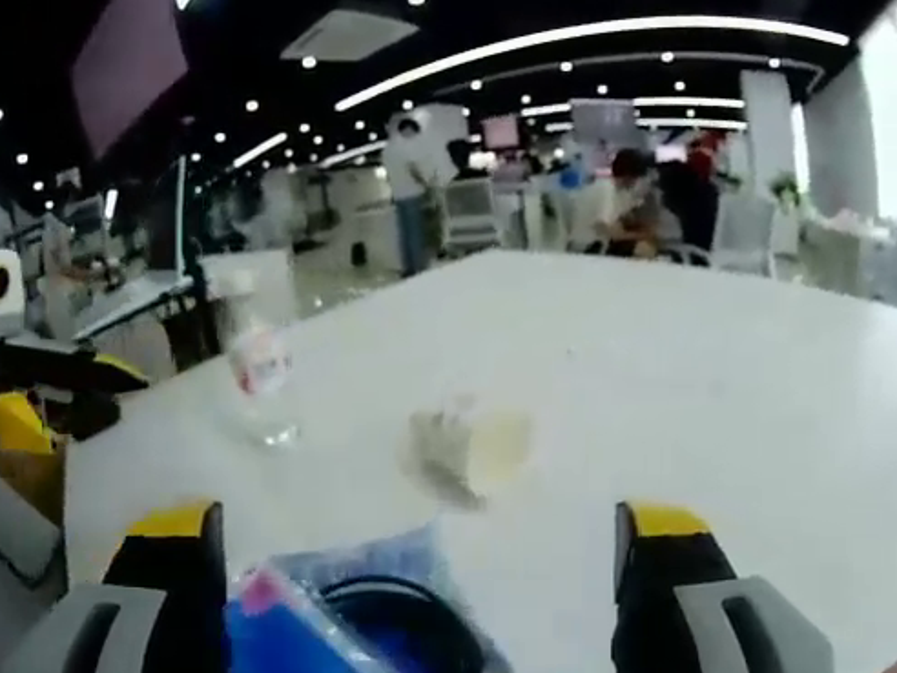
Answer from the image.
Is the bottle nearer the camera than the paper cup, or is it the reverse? the paper cup
